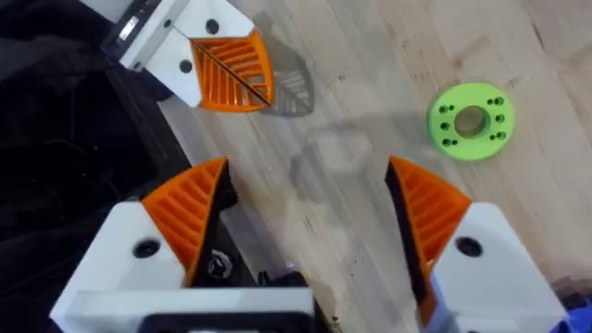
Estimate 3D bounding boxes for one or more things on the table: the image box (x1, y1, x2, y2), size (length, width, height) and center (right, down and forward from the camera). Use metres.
1. green plastic ring: [427, 82, 514, 161], [0.087, 0.084, 0.020], [0.197, -0.051, 0.386] m

